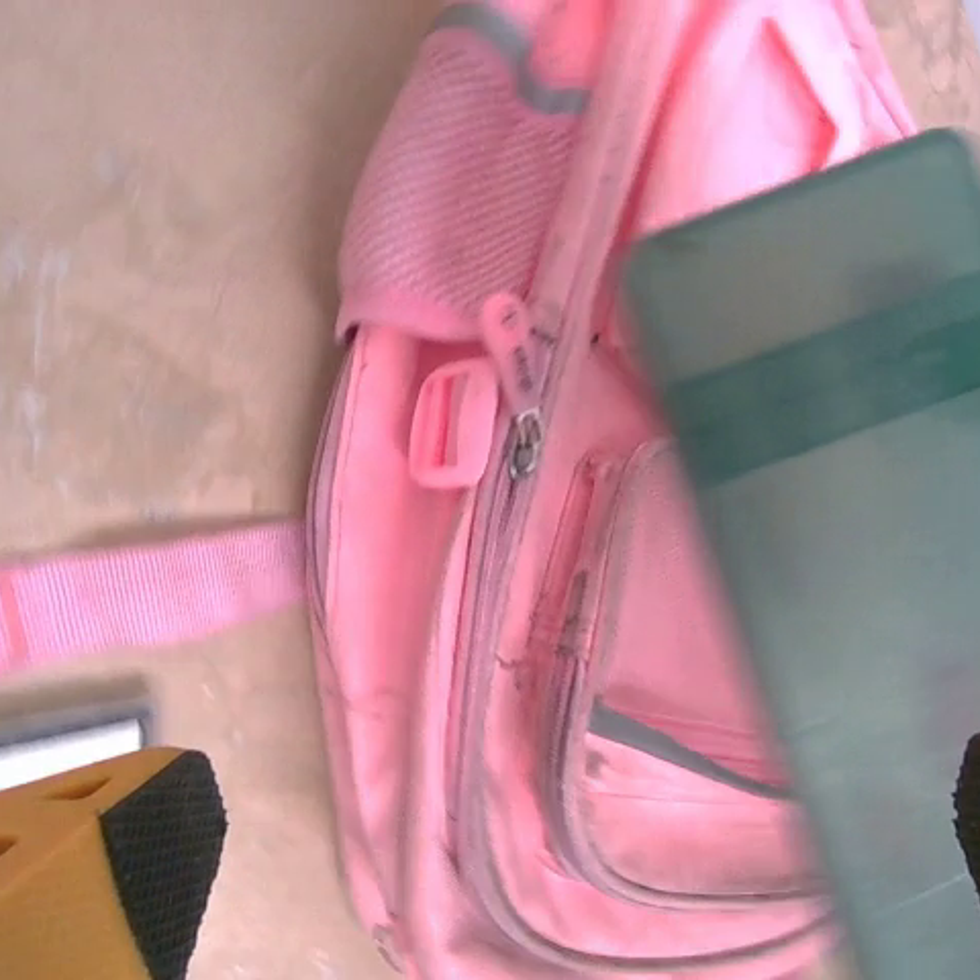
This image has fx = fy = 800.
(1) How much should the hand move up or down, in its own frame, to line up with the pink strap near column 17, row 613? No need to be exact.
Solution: Go 4cm down.
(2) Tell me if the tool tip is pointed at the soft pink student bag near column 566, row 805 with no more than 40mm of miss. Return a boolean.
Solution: false
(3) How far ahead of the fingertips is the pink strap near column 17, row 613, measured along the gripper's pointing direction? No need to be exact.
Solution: Roughly 8cm.
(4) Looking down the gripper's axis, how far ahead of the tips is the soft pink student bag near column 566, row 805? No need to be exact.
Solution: Close to 9cm.
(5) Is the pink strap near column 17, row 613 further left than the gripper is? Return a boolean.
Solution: true
